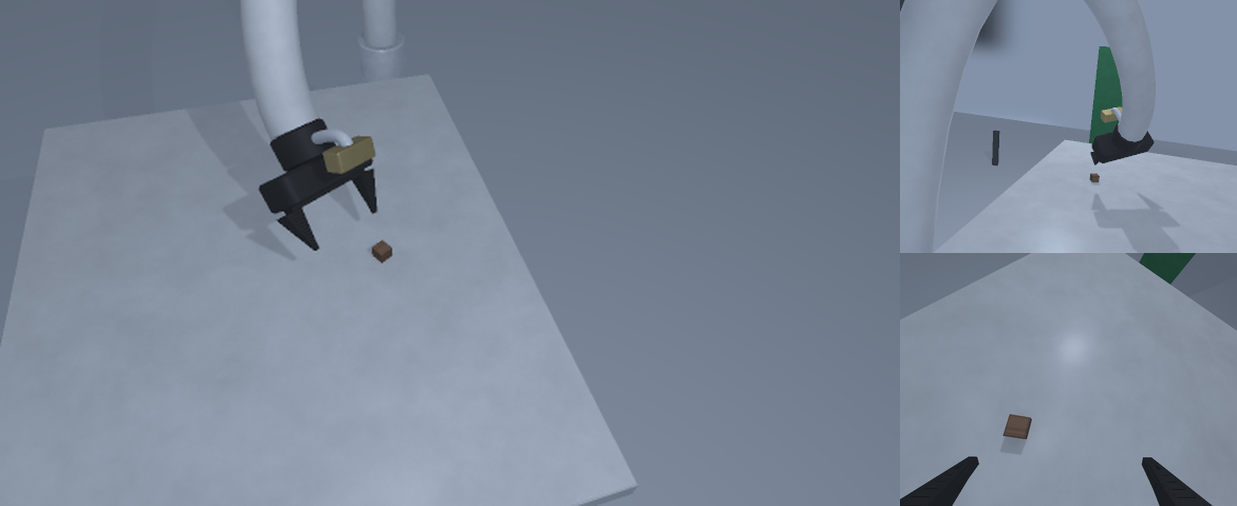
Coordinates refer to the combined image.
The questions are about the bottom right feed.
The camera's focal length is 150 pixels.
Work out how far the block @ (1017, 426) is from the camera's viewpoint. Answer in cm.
14.1

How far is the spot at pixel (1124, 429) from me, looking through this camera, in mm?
173

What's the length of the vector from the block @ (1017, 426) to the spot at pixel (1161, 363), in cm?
20.8

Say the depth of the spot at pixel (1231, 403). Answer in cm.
20.9

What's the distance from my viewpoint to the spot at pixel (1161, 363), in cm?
21.5

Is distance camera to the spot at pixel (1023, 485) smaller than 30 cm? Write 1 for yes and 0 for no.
1

